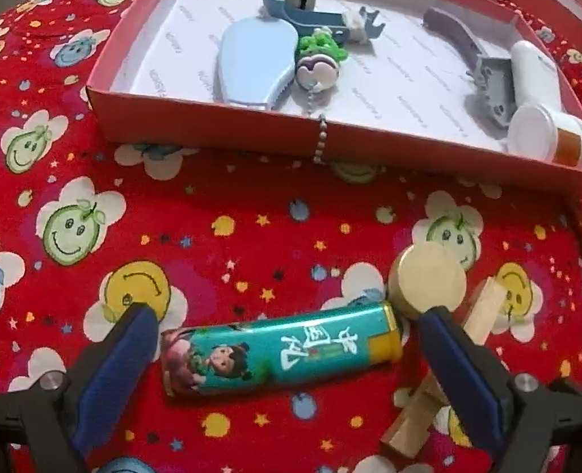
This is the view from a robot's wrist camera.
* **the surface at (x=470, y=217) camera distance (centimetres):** 14.9
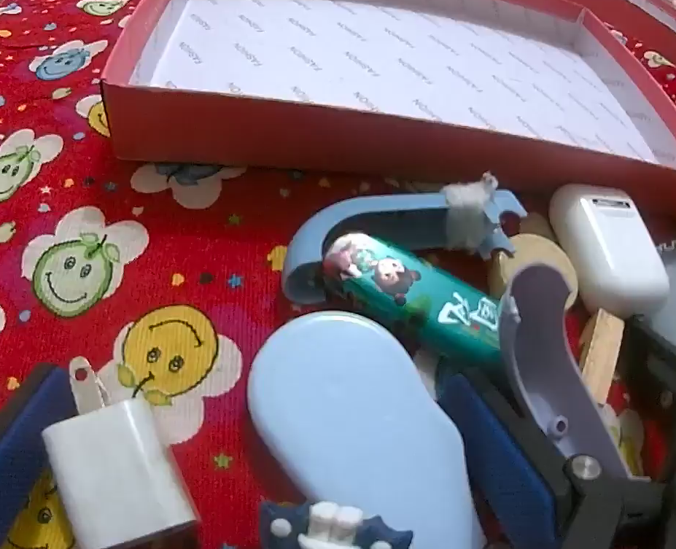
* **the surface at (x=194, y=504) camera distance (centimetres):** 9.2
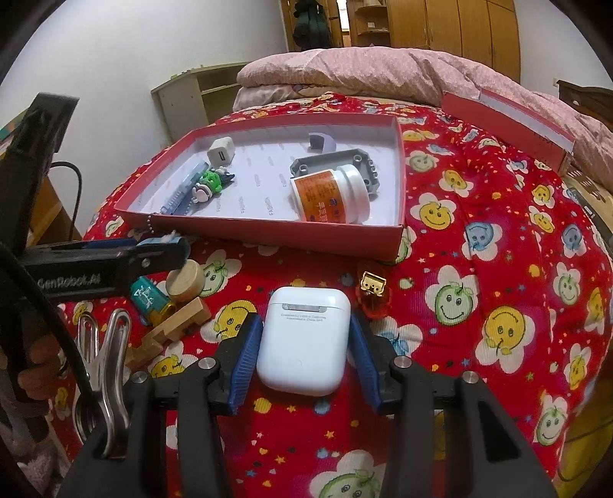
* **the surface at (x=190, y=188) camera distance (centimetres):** 20.1
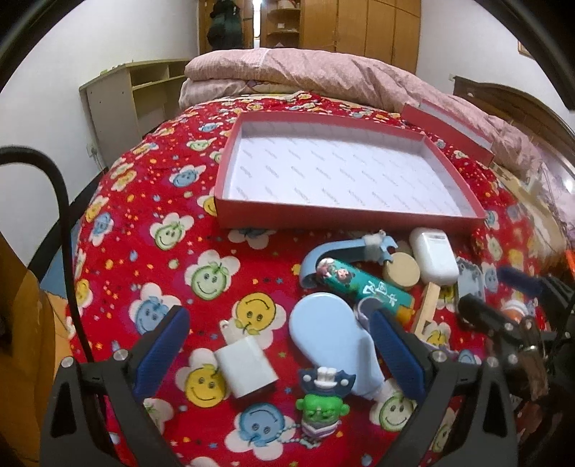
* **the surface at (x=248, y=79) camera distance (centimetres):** 63.9
